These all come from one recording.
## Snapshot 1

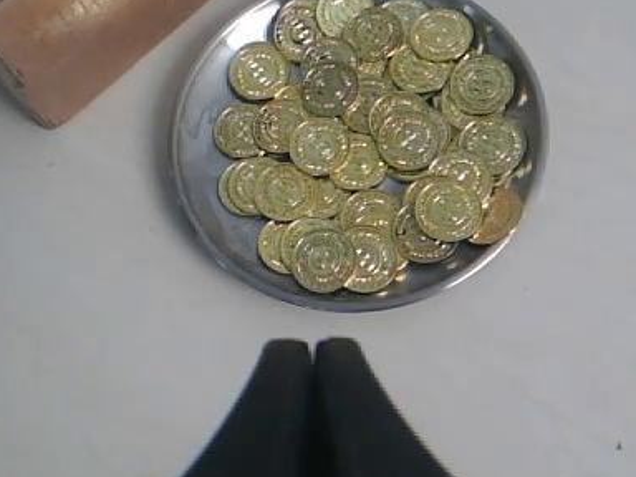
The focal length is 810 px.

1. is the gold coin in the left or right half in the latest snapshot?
Right.
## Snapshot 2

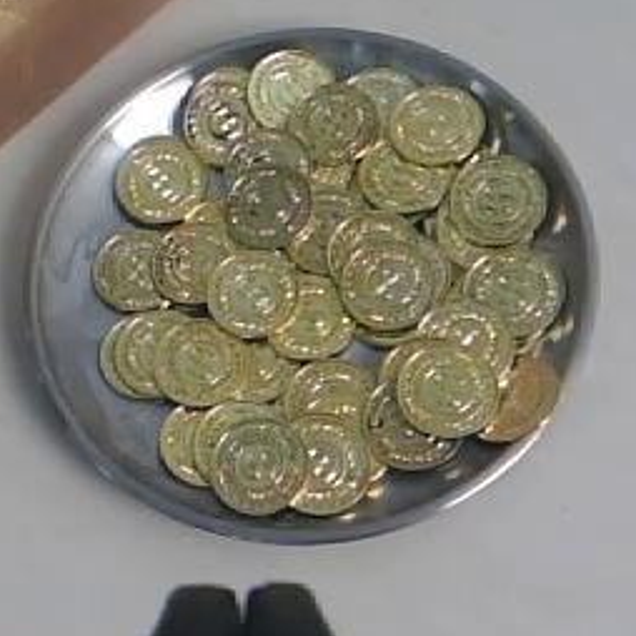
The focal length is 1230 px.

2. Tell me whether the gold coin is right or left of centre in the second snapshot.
Right.
